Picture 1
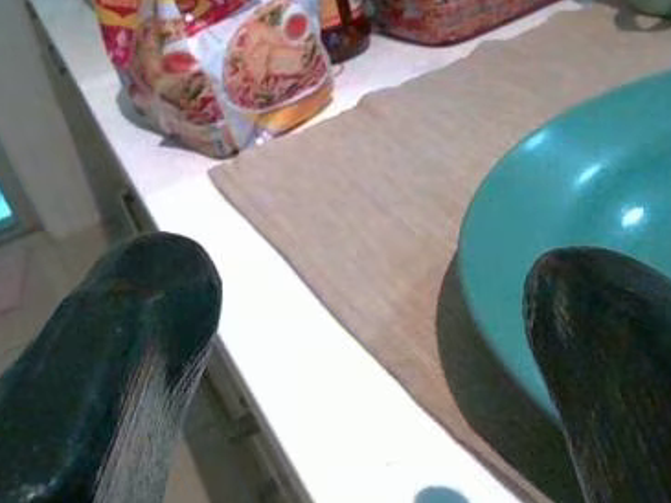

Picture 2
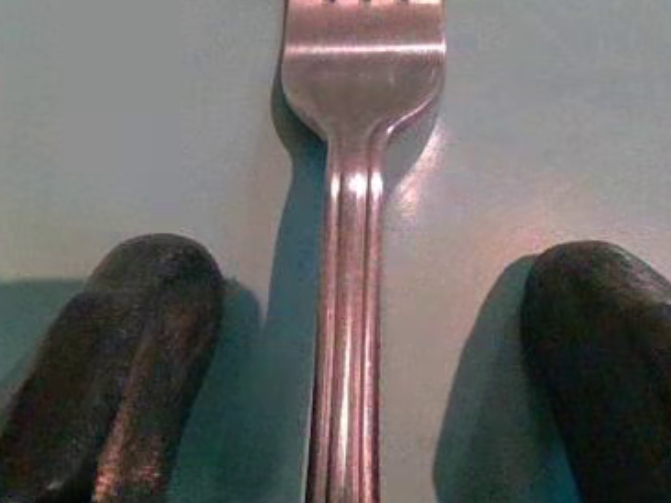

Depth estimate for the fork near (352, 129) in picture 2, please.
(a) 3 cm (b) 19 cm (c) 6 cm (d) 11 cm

d

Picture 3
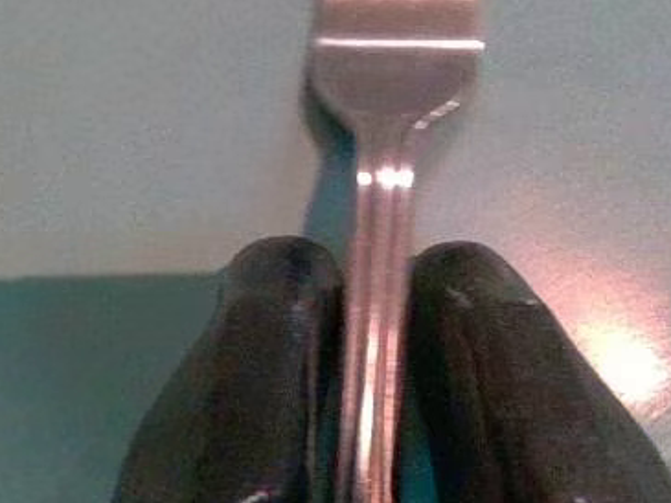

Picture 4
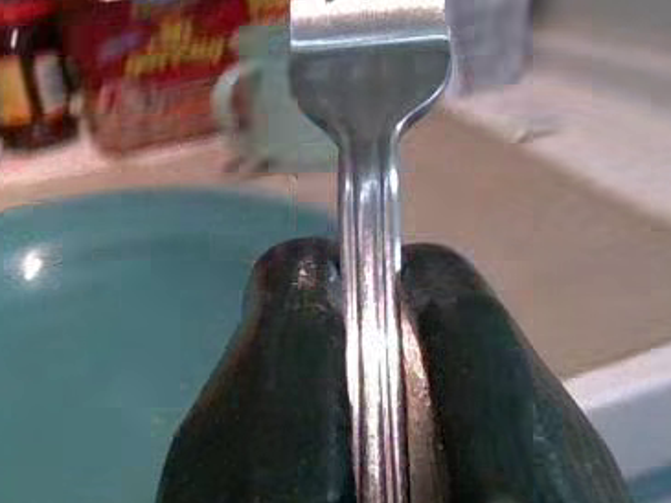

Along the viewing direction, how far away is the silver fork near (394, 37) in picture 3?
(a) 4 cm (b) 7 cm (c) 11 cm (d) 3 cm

c

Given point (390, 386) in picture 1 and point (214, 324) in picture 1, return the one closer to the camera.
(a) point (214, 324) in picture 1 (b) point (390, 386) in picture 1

a

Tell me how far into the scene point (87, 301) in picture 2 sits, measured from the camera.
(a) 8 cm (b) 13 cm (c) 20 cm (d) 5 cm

a

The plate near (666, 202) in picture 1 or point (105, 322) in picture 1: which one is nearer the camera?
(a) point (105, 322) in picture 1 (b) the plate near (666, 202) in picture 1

a

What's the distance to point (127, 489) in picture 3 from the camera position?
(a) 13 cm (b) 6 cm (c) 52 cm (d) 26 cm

b

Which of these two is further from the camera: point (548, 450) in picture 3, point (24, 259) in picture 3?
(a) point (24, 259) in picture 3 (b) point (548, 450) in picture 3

a

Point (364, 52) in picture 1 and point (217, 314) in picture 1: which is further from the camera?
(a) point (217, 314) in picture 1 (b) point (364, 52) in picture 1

b

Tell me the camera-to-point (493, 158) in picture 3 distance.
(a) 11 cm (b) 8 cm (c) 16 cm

a

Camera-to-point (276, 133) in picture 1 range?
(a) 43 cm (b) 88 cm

a

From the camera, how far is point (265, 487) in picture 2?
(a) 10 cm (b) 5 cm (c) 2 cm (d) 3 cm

a

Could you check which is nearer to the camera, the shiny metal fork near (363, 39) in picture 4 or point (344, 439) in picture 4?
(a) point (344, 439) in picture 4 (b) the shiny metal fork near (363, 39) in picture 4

a

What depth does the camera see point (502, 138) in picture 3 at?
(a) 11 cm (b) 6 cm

a

